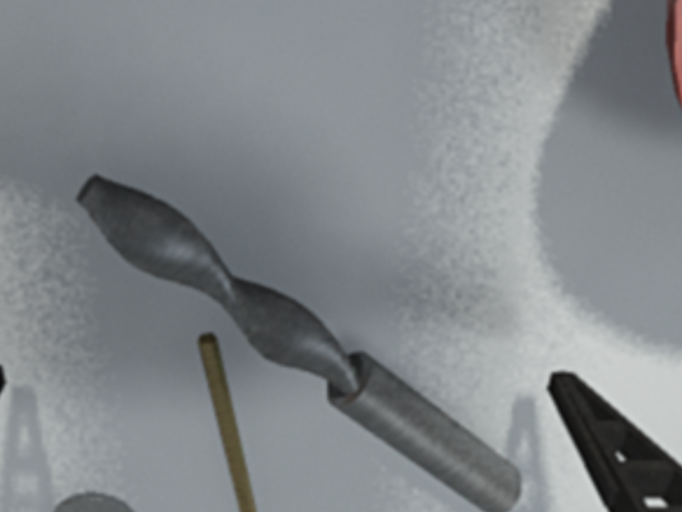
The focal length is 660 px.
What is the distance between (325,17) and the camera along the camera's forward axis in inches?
4.09

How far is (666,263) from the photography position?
5.48 inches

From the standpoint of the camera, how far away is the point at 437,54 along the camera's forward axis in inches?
4.32

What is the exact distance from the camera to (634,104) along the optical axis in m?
0.119

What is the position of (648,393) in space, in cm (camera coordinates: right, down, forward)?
(6.8, 3.0, 16.0)

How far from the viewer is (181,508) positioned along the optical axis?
0.168 metres

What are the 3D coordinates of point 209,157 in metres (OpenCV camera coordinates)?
(-0.024, -0.018, 0.115)

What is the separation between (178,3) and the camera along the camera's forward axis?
0.328 ft

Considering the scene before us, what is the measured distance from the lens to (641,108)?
0.119 meters

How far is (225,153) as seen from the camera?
0.115 metres

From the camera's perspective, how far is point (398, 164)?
12.0cm
